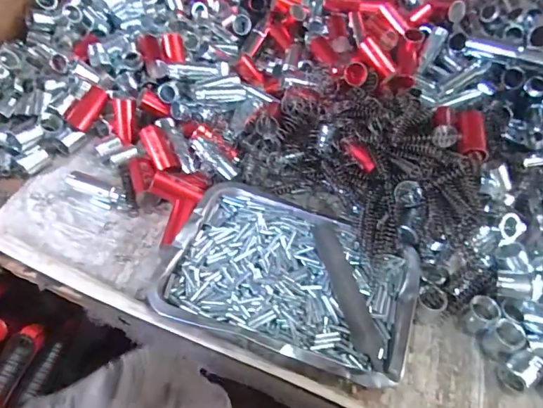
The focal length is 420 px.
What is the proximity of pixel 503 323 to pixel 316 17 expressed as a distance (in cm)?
56.5

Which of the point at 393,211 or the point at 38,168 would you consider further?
the point at 38,168

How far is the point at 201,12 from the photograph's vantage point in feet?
2.33

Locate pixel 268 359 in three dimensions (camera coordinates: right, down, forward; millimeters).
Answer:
(-3, 153, 411)

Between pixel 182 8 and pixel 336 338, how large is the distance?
58.8cm

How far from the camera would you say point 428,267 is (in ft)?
1.50

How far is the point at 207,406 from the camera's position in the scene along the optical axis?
268 millimetres

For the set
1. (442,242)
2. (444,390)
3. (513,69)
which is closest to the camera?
(444,390)

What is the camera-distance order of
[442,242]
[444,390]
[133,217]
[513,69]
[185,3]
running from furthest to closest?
[185,3]
[513,69]
[133,217]
[442,242]
[444,390]

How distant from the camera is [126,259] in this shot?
47.2cm

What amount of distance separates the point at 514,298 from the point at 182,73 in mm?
500

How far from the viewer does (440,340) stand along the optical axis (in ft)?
1.42

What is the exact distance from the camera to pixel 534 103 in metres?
0.58

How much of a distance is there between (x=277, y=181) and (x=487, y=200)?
0.819 ft

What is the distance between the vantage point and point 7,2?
2.044 feet

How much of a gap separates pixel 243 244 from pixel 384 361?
187 millimetres

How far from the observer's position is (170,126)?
0.58m

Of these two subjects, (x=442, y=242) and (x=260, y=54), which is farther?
(x=260, y=54)

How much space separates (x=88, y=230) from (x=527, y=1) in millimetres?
723

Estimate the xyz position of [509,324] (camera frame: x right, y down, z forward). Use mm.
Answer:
(238, 120, 418)

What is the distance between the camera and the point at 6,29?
636 mm

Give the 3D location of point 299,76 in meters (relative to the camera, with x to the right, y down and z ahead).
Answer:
(0.043, -0.197, 0.648)

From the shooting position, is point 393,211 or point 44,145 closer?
point 393,211
